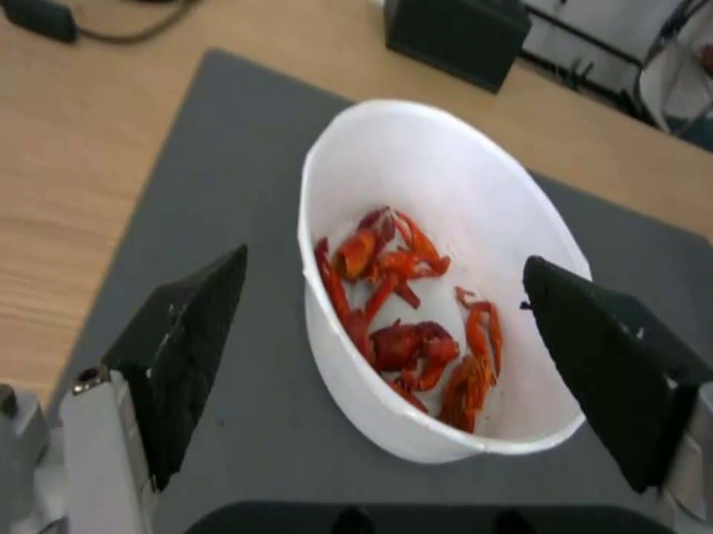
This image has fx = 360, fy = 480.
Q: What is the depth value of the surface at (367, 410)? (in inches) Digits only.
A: 9.3
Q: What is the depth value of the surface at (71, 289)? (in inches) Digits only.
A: 10.2
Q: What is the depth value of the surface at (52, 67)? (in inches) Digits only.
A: 13.6
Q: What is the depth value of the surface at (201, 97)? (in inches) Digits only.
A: 15.4
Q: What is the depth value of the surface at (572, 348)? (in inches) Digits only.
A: 3.9
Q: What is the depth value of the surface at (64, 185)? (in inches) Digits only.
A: 11.6
